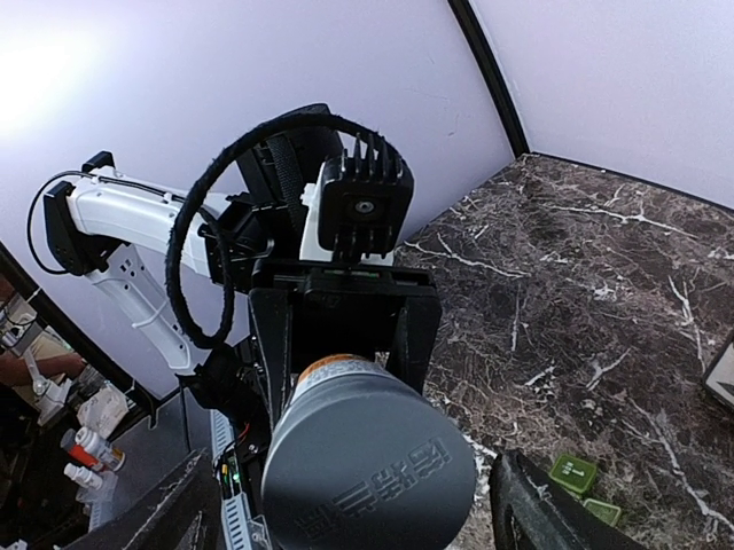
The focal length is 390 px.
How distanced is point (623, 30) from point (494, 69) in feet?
1.122

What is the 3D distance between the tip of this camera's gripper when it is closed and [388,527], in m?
0.018

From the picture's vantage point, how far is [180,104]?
576 mm

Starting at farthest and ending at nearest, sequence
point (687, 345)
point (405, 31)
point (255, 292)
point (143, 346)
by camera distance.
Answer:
point (143, 346), point (405, 31), point (687, 345), point (255, 292)

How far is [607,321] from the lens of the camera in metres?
0.401

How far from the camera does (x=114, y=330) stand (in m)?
0.676

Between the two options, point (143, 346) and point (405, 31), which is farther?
point (143, 346)

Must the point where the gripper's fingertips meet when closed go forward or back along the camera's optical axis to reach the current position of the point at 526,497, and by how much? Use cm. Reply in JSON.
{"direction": "back", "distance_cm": 2.1}

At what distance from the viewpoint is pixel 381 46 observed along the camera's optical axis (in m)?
0.656

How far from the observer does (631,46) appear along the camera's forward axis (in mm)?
410

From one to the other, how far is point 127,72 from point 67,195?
338 mm

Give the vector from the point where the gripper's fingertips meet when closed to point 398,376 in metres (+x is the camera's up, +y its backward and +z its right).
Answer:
(0.005, -0.088, 0.020)

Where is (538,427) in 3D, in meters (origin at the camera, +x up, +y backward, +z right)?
(-0.158, -0.359, 0.190)

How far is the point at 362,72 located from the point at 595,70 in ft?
1.365

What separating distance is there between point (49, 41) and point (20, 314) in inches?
23.63

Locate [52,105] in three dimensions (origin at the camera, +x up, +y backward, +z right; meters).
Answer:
(0.289, -0.486, -0.516)

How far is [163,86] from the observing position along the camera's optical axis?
0.552m

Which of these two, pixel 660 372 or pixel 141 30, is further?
pixel 141 30

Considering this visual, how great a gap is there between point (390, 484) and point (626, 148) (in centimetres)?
71.3

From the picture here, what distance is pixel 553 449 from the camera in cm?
33.2

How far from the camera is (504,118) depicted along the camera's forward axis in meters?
0.792

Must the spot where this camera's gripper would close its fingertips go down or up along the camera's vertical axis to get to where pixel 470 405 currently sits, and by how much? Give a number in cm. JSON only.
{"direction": "down", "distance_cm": 9.7}

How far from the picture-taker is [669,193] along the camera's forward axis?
1.556 ft

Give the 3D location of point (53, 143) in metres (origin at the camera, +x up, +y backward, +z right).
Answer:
(0.227, -0.510, -0.520)

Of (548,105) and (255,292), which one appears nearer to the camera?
(255,292)

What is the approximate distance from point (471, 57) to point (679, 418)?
29.75 inches

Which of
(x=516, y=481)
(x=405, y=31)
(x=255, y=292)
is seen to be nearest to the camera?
(x=516, y=481)
